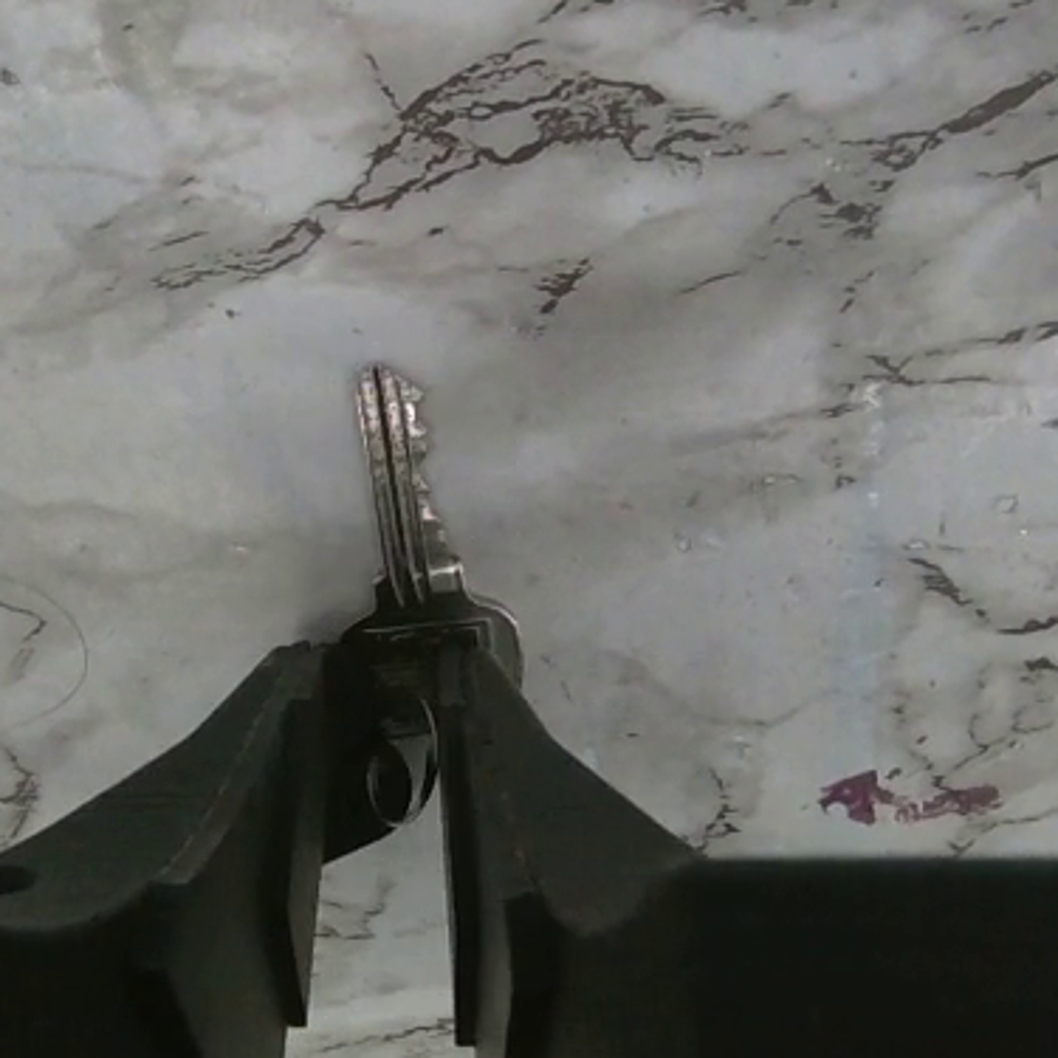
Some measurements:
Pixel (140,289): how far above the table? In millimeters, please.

Around 0 millimetres

